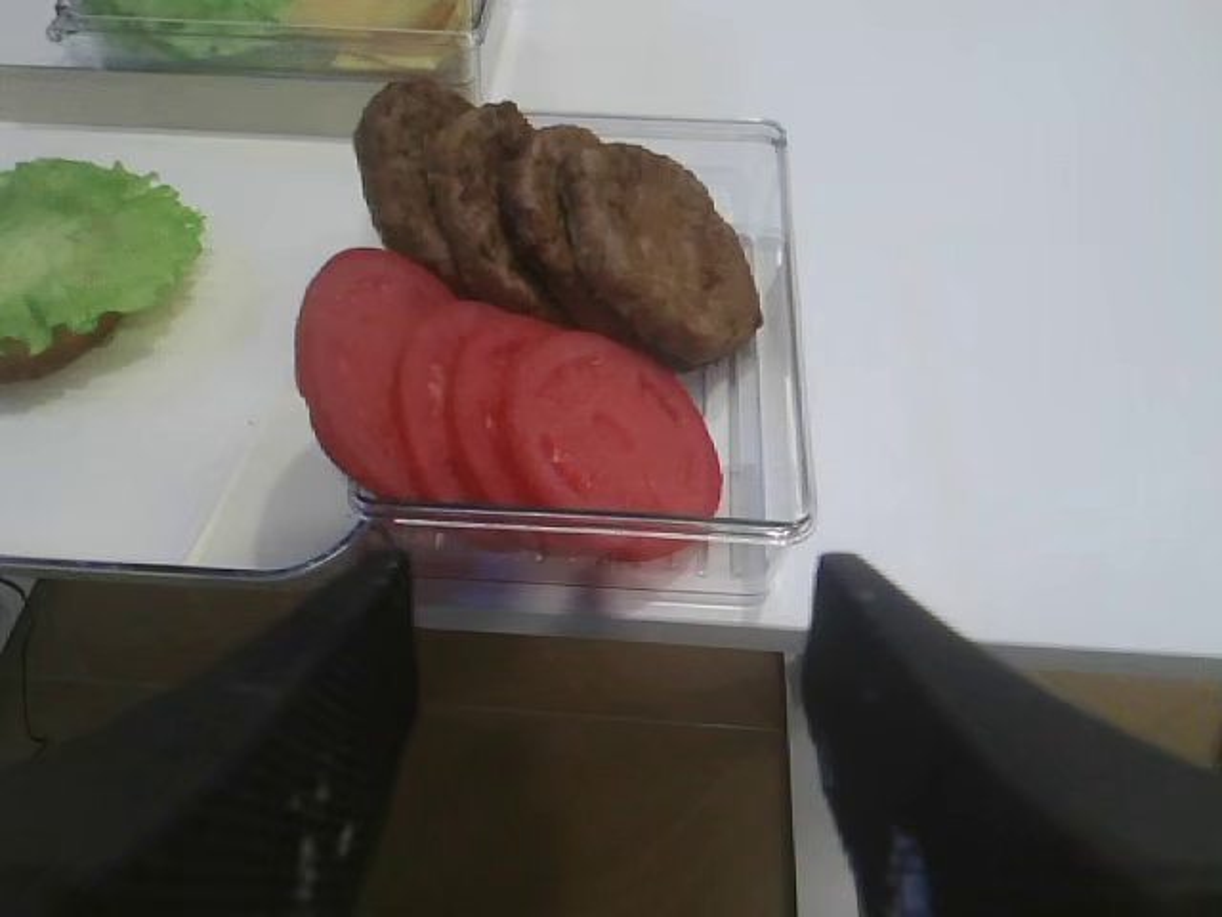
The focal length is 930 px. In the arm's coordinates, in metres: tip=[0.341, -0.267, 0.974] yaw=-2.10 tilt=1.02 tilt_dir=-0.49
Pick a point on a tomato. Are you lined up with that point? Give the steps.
Tomato: pixel (367, 300)
Where the gripper would land if lowered straight down: (649, 882)
Error right in the picture: about -0.079 m
Error up in the picture: about 0.146 m
Picture right, in the arm's axes = (cos(yaw), sin(yaw)) = (cos(-2.10), sin(-2.10)) = (-0.505, -0.863)
Picture up, in the arm's axes = (-sin(yaw), cos(yaw)) = (0.863, -0.505)
Move = error right * picture right + error up * picture up = -0.079 * (-0.505, -0.863) + 0.146 * (0.863, -0.505) = (0.166, -0.006) m
Target = tip + move = (0.341, -0.267) + (0.166, -0.006) = (0.507, -0.273) m
Length of the move = sqrt(0.166^2 + (-0.006)^2) = 0.166 m
Lined up (within 0.02 m)? 0.166 >= 0.02, so no
